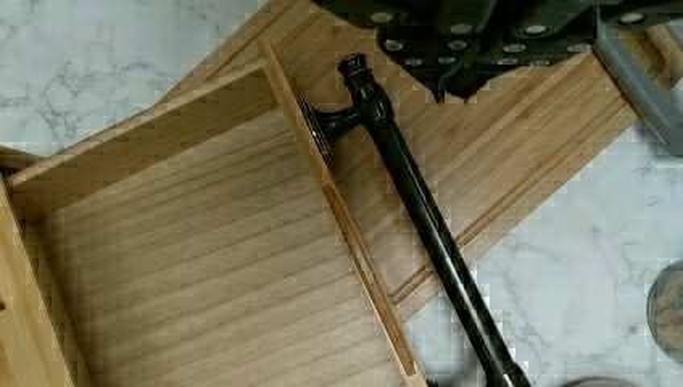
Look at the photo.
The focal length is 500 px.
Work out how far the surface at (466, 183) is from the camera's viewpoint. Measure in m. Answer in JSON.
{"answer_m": 0.425}
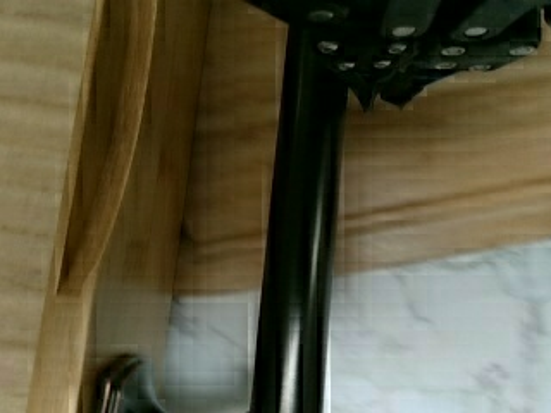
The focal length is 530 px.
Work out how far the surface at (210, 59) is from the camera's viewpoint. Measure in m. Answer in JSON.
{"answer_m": 0.240}
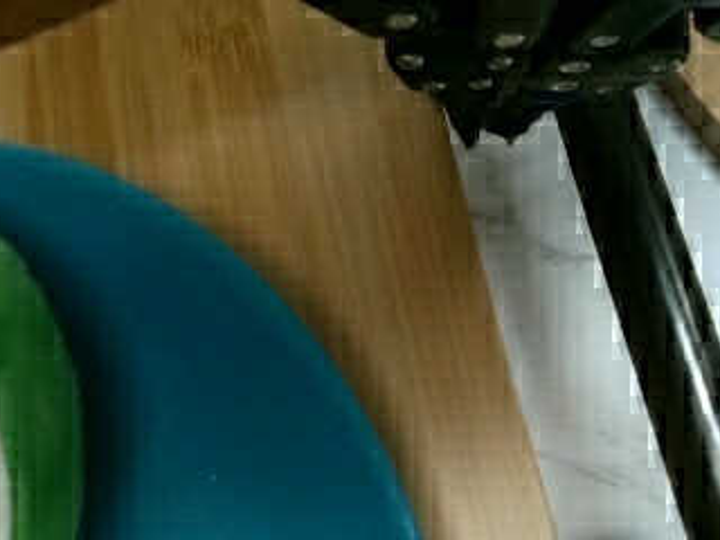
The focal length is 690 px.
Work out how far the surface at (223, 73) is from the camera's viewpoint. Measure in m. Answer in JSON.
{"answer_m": 0.168}
